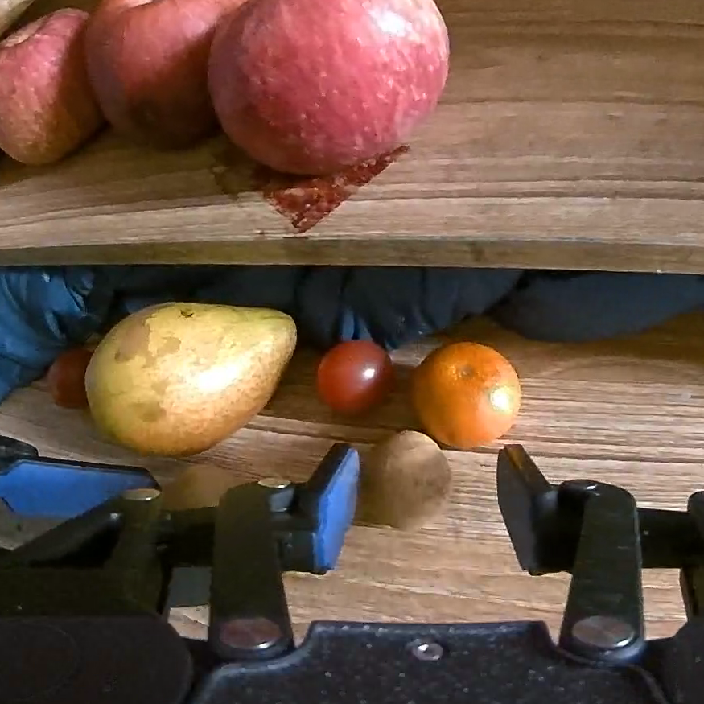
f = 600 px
Operator: Before I do anything, I need to know how wide the small orange at x=463, y=386 is.
Robot: 3.2 cm
Operator: distance camera the mango at x=177, y=376
Robot: 17.1 cm
Operator: Find the distance between the small orange at x=463, y=386 and the camera.
Robot: 17.4 cm
